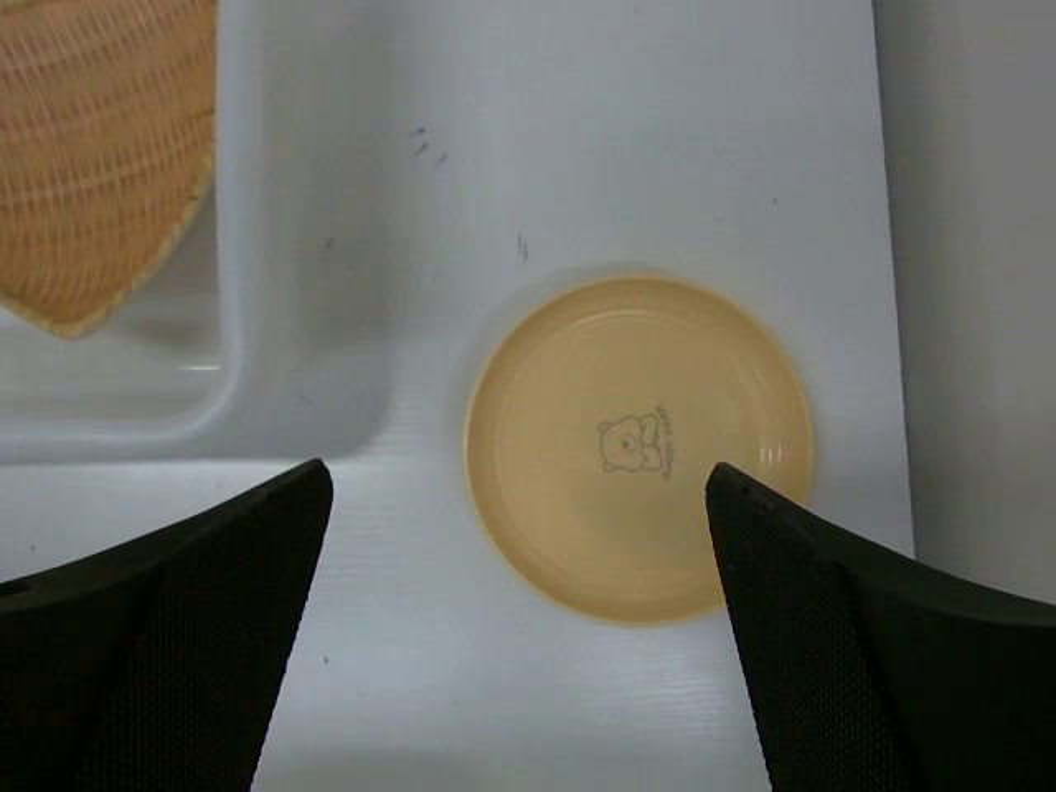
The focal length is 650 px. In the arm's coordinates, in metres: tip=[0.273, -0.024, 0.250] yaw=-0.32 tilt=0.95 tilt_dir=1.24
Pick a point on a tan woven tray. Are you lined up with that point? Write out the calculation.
Tan woven tray: at (108, 81)
Going straight down, the gripper lands at: (530, 454)
Gap right in the image ≈ -0.236 m
Gap up in the image ≈ 0.207 m
Image right, in the arm's axes = (cos(yaw), sin(yaw)) = (cos(-0.32), sin(-0.32)) = (0.949, -0.315)
Image up, in the arm's axes = (-sin(yaw), cos(yaw)) = (0.315, 0.949)
Move = gap right × image right + gap up × image up = -0.236 × (0.949, -0.315) + 0.207 × (0.315, 0.949) = (-0.159, 0.271) m
Target = tip + move = (0.273, -0.024) + (-0.159, 0.271) = (0.114, 0.247) m
Distance to move = √((-0.159)² + 0.271²) = 0.314 m
Lined up (within 0.02 m)? 0.314 ≥ 0.02, so no
